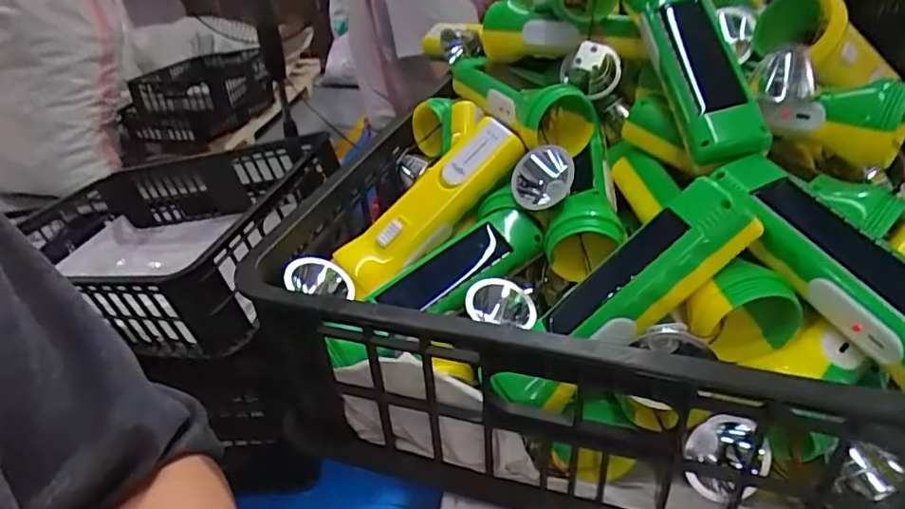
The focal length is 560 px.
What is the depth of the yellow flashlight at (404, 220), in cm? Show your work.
Endpoints: (307, 293), (516, 136)
Physical span: about 18.2 cm
Span in the image = sqrt((516 - 307)^2 + (293 - 136)^2) = 261 px
Depth = focal length * physical span / span in the image = 560 * 18.2 / 261 = 39.0 cm
